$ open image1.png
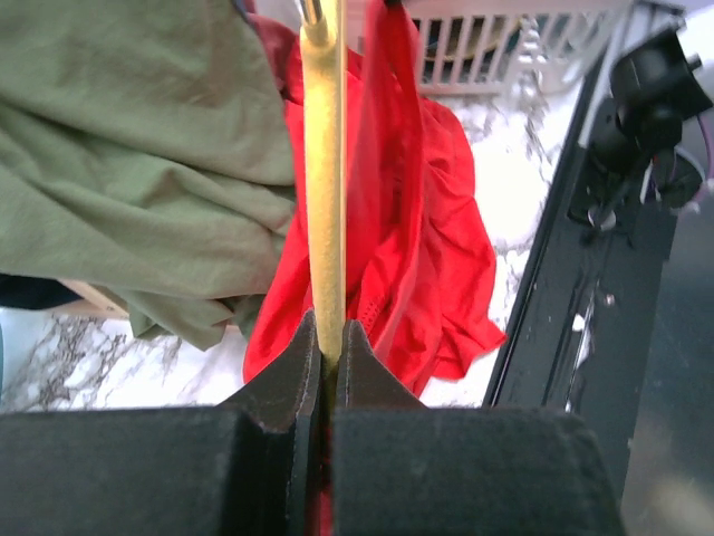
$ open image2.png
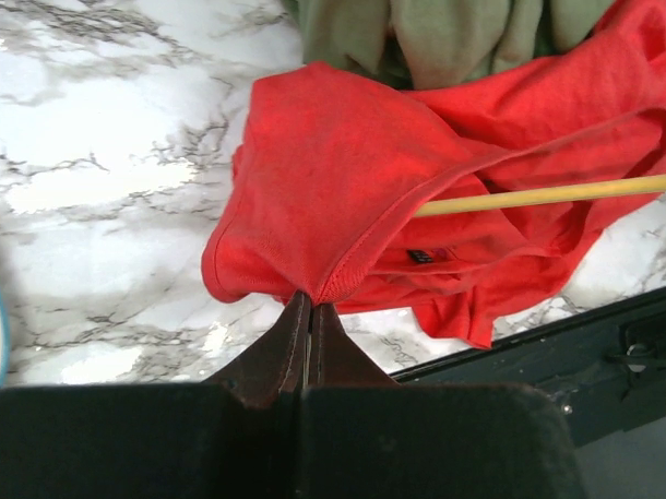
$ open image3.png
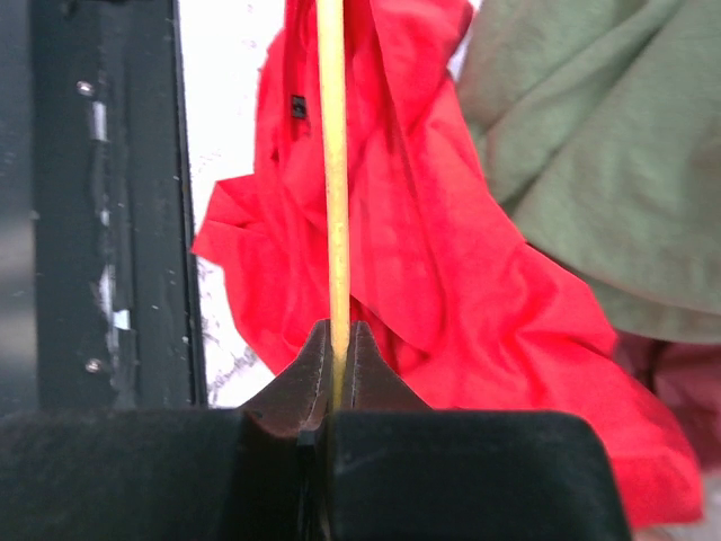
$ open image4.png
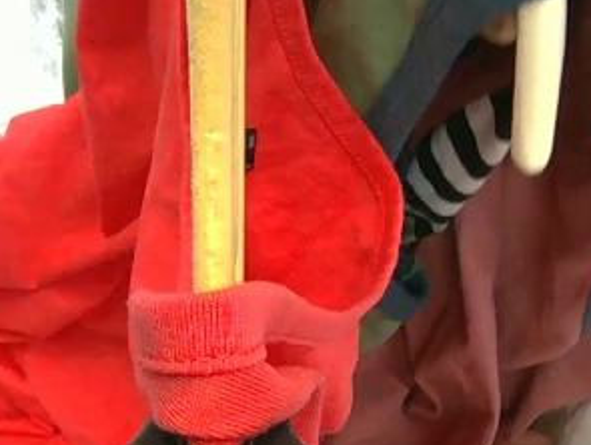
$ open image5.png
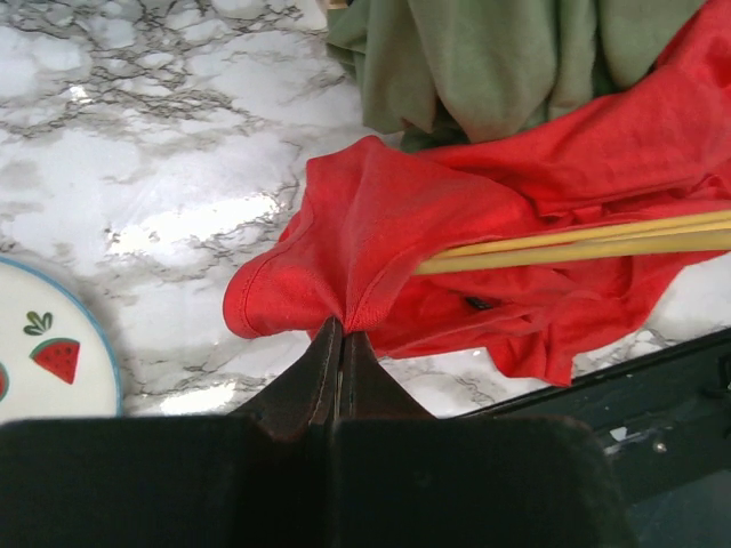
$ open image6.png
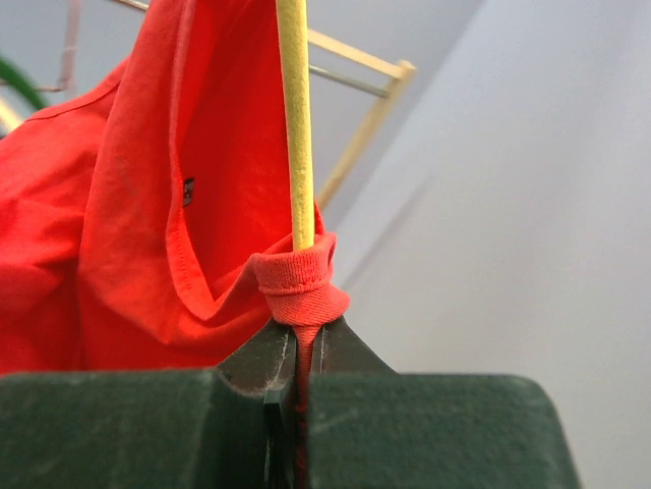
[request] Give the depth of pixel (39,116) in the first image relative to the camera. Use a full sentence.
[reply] The distance between the camera and pixel (39,116) in the first image comes out to 9.7 in.
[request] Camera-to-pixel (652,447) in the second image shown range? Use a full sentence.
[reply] Seen from the camera, pixel (652,447) in the second image shown lies at a depth of 18.0 in.
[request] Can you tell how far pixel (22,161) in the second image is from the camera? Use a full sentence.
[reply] From the lens, pixel (22,161) in the second image is about 11.1 in away.
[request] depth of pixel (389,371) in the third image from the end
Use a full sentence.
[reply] Pixel (389,371) in the third image from the end has a depth from the camera of 18.6 in.
